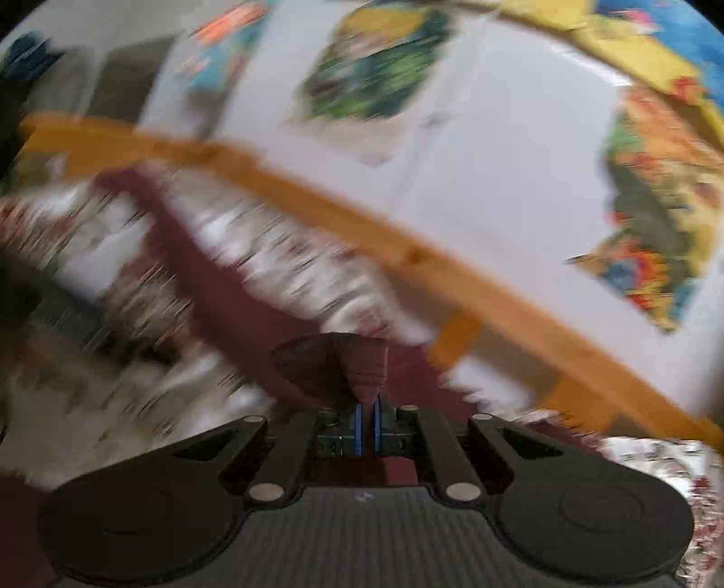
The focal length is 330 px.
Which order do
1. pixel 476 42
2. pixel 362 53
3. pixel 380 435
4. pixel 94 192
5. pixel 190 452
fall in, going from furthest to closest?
1. pixel 362 53
2. pixel 476 42
3. pixel 94 192
4. pixel 380 435
5. pixel 190 452

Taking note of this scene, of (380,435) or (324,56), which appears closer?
(380,435)

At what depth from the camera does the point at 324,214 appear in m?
0.51

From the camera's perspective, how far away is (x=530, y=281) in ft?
1.50

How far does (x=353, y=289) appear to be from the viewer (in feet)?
1.53

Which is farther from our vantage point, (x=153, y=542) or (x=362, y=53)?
(x=362, y=53)

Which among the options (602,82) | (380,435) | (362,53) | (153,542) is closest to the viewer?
(153,542)

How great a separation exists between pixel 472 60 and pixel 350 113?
0.806ft

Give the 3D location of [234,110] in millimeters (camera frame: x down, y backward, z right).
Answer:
(-490, -653, -314)

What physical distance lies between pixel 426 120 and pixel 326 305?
1.164 ft

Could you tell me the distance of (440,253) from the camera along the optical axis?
44.6cm

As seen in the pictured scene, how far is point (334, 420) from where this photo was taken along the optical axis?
3.99 inches

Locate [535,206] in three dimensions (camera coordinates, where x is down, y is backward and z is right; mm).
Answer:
(-163, -442, 256)

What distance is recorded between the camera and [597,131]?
0.38 metres

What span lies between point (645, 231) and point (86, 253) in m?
0.73

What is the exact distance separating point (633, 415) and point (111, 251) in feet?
2.26

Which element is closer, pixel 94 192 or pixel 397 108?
pixel 94 192

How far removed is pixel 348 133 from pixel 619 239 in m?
0.49

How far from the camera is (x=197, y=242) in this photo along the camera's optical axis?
0.36m

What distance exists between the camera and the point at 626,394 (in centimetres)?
34.9

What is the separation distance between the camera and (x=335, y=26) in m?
0.52

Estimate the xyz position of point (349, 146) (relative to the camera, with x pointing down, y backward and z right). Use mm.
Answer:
(-303, -550, -29)

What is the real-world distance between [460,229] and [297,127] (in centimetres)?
38.2
